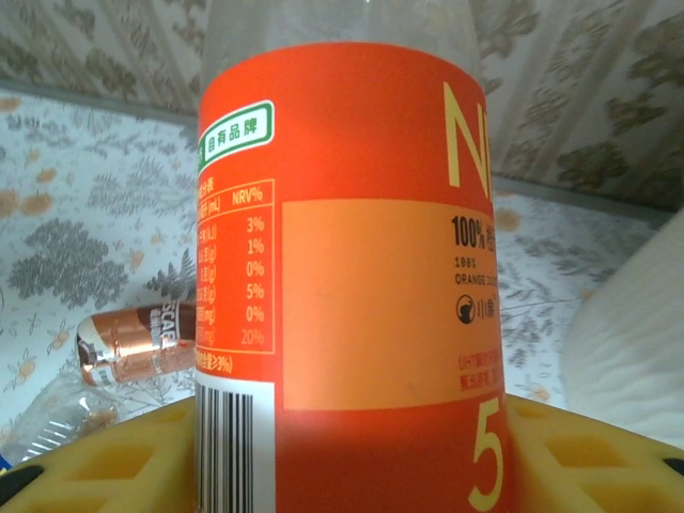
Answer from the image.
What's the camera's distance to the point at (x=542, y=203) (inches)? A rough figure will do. 17
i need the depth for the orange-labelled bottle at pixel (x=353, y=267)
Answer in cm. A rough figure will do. 6
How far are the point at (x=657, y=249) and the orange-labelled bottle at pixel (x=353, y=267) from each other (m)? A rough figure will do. 0.27
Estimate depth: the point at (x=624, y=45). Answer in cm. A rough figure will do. 32
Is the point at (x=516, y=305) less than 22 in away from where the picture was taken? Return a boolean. true
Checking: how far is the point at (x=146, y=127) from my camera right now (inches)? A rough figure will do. 20
